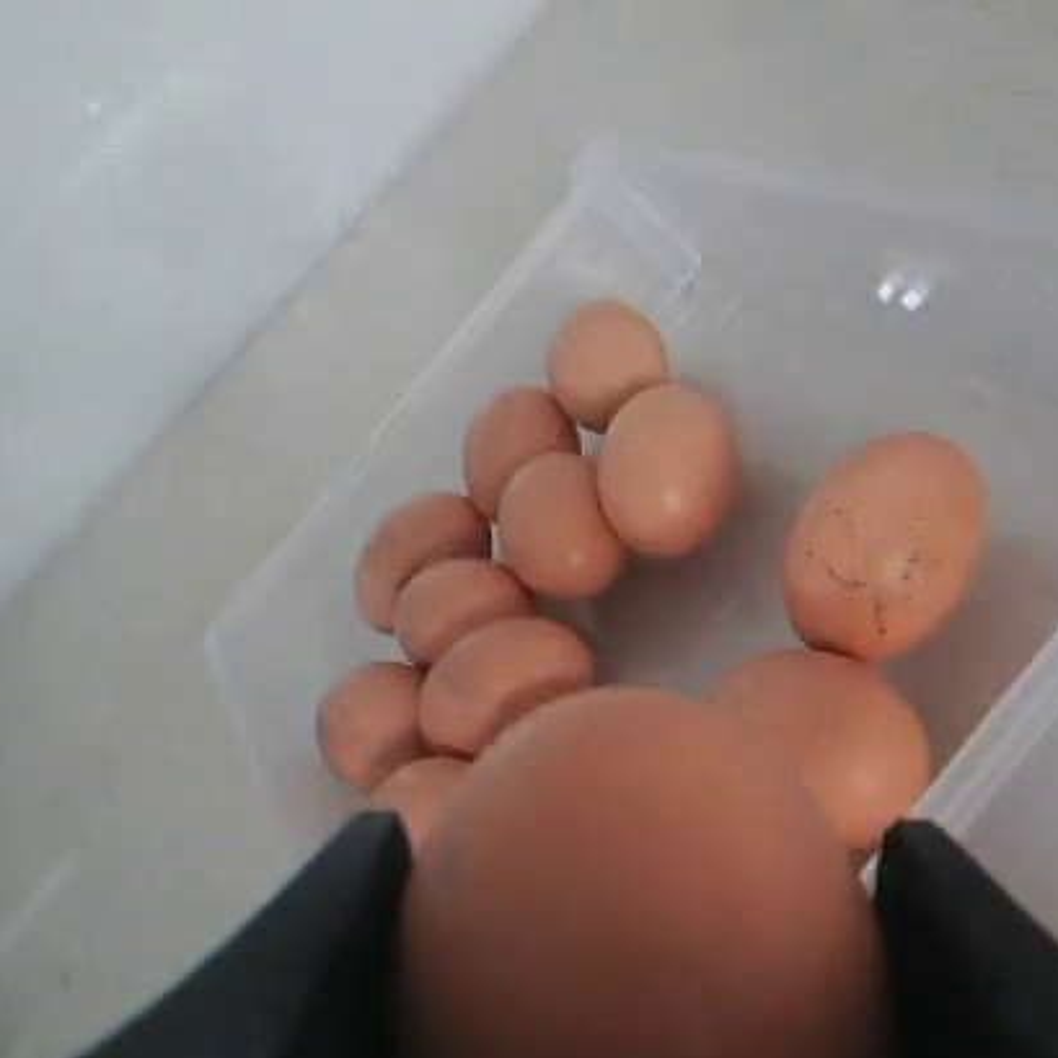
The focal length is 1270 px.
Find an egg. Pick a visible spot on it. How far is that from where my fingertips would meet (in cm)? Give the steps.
Where the fingertips would meet: pixel (648, 905), depth: about 12.0 cm
Egg: pixel (645, 1028), depth: about 8.9 cm
Ahead = object depth - fingertip depth = 8.9 - 12.0 = -3.1 cm
Right of the fingertips: about 0.0 cm
Down from the fingertips: about 0.0 cm
Total distance = sqrt(ahead^2 + right^2 + down^2) = sqrt((-3.1)^2 + 0.0^2 + 0.0^2) = 3.1 cm
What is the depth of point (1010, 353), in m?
0.347
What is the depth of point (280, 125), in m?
0.849
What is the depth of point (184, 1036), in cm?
7.9
